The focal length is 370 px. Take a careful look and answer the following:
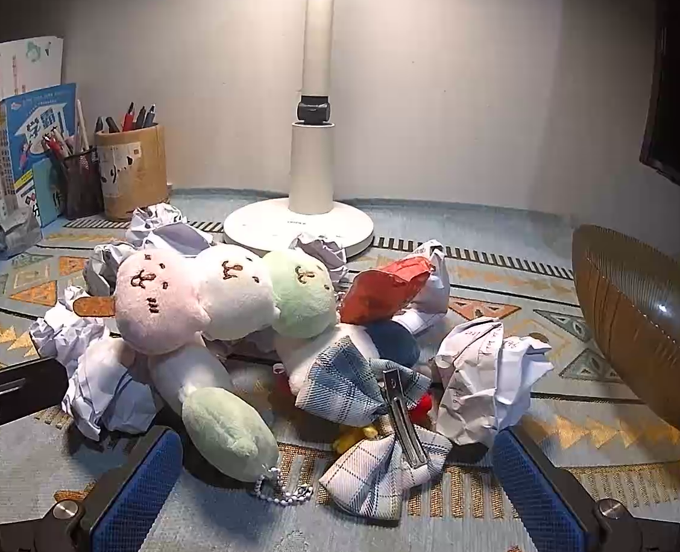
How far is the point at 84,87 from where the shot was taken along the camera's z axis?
43.4 centimetres

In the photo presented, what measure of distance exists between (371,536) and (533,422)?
0.409 ft

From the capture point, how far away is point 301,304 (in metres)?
0.187

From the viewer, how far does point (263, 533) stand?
0.130m

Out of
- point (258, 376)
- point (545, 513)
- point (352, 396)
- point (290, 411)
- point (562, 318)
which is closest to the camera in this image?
point (545, 513)

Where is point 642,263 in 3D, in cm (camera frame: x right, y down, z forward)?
(32.9, -2.5, 30.6)

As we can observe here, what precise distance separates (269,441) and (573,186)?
19.16 inches

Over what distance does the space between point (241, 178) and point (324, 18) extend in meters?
0.251

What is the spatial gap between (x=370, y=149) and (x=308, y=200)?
0.118 metres

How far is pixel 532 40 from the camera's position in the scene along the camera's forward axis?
0.354 meters

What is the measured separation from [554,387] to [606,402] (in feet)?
0.153

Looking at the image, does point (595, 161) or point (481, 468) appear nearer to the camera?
point (481, 468)

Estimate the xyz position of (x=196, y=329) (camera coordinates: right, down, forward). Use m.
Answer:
(-0.066, 0.023, 0.160)

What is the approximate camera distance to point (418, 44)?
39.5cm

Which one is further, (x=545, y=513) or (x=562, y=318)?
(x=562, y=318)

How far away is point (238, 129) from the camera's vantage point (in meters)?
0.465

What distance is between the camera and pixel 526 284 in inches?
13.75

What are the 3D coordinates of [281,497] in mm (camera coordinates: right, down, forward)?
(-27, 101, 147)

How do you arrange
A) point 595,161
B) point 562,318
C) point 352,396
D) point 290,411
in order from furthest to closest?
point 595,161
point 562,318
point 290,411
point 352,396

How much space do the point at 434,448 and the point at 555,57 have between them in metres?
0.475

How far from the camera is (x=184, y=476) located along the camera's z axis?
0.150 m

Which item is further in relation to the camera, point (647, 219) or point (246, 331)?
point (647, 219)

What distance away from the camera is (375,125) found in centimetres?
44.7
